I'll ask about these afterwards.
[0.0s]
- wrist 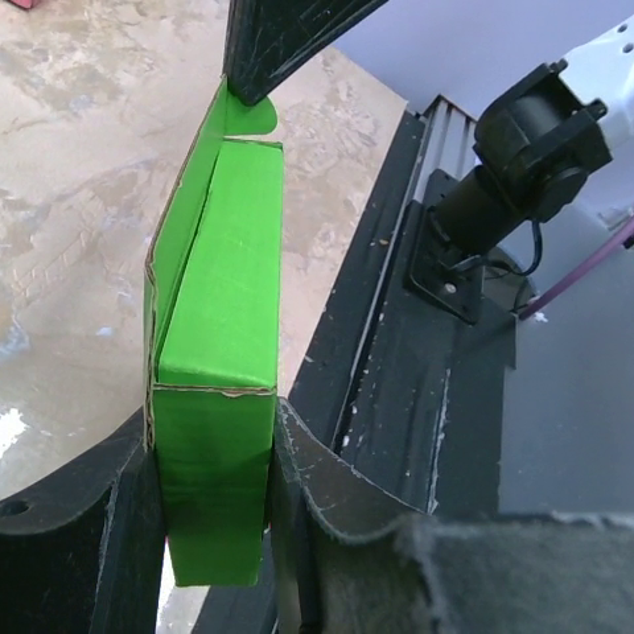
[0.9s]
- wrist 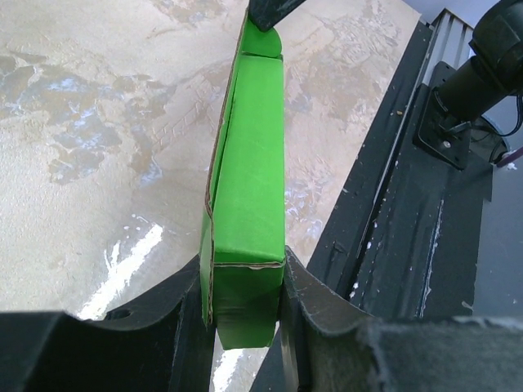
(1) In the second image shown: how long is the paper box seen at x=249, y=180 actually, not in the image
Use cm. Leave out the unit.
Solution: 15.3
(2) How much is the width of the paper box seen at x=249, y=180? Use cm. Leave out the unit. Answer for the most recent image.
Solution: 2.6
